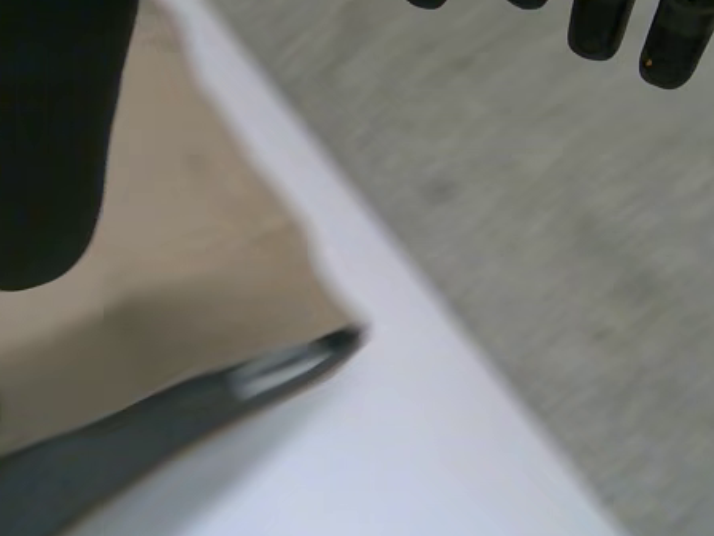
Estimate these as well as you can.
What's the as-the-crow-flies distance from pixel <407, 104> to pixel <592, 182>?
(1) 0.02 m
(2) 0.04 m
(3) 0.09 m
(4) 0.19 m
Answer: 4
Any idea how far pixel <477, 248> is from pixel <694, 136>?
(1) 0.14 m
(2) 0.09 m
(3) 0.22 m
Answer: 3
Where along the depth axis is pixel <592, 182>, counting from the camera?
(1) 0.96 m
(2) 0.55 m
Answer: 2
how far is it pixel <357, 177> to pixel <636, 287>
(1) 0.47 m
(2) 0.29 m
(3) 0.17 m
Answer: 2
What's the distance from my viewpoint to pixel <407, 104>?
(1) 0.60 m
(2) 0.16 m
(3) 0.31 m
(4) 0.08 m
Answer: 1
